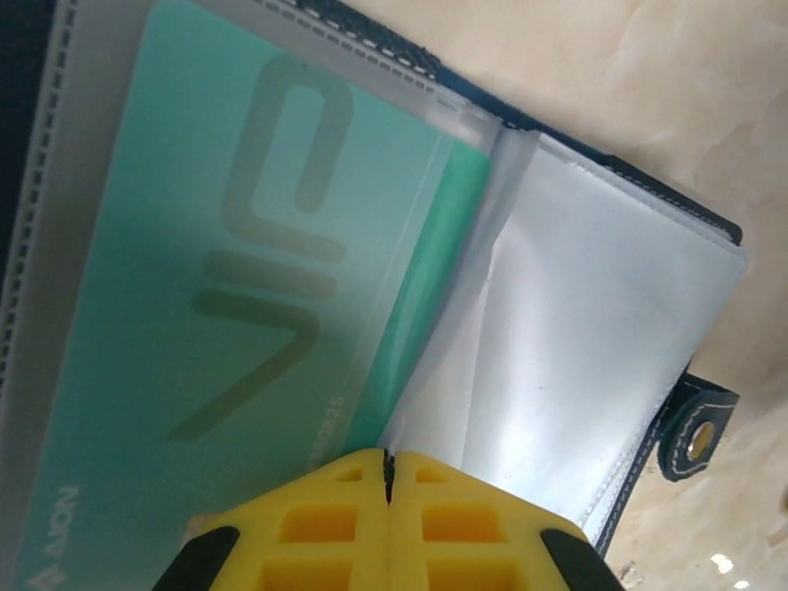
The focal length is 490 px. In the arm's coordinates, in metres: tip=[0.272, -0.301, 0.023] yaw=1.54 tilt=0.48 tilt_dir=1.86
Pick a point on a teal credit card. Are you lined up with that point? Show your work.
Teal credit card: pixel (286, 216)
Spot straight below the gripper: (370, 450)
Gap right in the picture ≈ -0.017 m
Gap up in the picture ≈ 0.051 m
Picture right, in the arm's axes = (cos(yaw), sin(yaw)) = (cos(1.54), sin(1.54)) = (0.031, 1.000)
Picture up, in the arm's axes = (-sin(yaw), cos(yaw)) = (-1.000, 0.031)
Move = gap right × picture right + gap up × picture up = -0.017 × (0.031, 1.000) + 0.051 × (-1.000, 0.031) = (-0.052, -0.015) m
Goal = tip + move = (0.272, -0.301) + (-0.052, -0.015) = (0.220, -0.316) m
Length of the move = √((-0.052)² + (-0.015)²) = 0.054 m
Lined up (within 0.02 m)? 0.054 ≥ 0.02, so no
